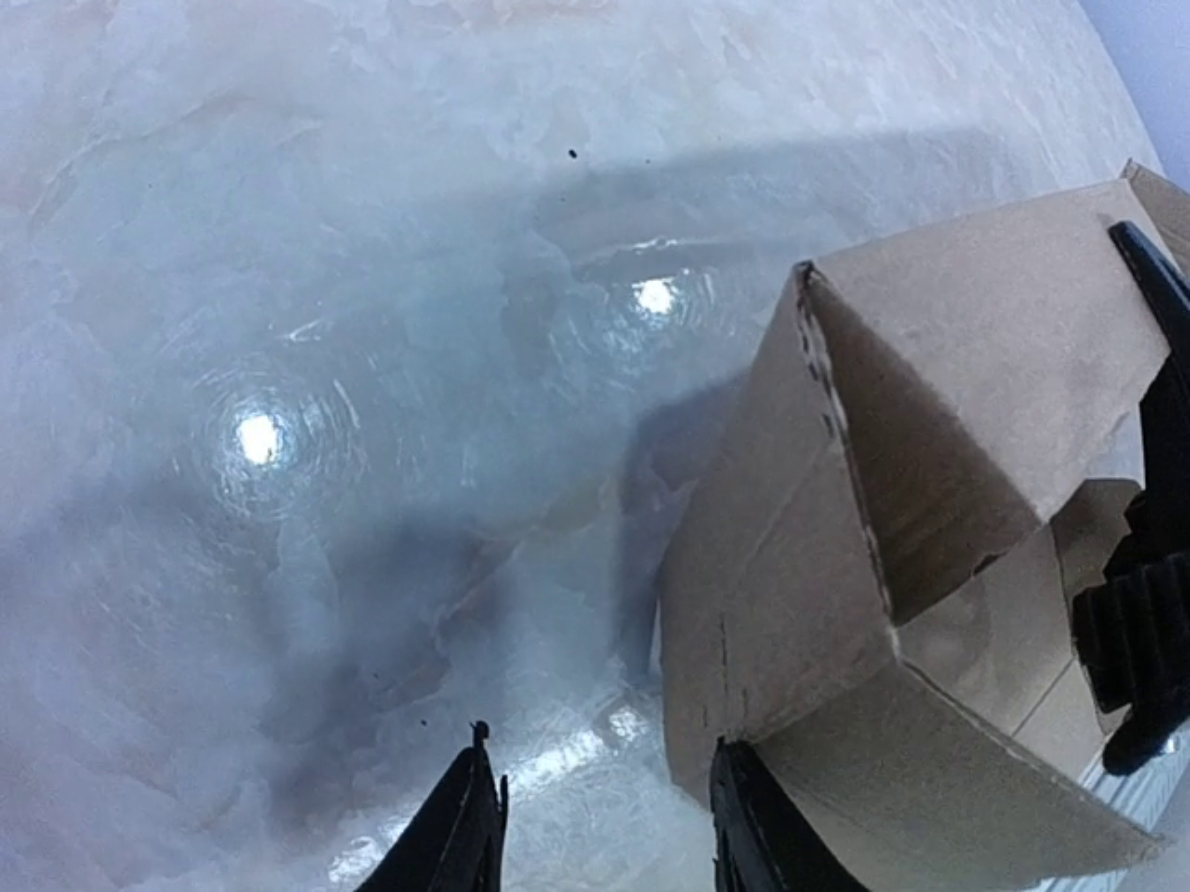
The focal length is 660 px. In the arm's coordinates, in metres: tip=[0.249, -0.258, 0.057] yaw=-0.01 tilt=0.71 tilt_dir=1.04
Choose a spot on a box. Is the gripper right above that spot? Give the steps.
Box: at (845, 552)
Where the gripper would land: (515, 703)
Gap right in the picture ≈ 0.021 m
Gap up in the picture ≈ 0.034 m
Picture right, in the arm's axes = (cos(yaw), sin(yaw)) = (cos(-0.01), sin(-0.01)) = (1.000, -0.010)
Picture up, in the arm's axes = (-sin(yaw), cos(yaw)) = (0.010, 1.000)
Move = gap right × picture right + gap up × picture up = 0.021 × (1.000, -0.010) + 0.034 × (0.010, 1.000) = (0.021, 0.034) m
Goal = tip + move = (0.249, -0.258) + (0.021, 0.034) = (0.270, -0.224) m
Distance to move = √(0.021² + 0.034²) = 0.040 m
Lined up (within 0.02 m)? 0.040 ≥ 0.02, so no
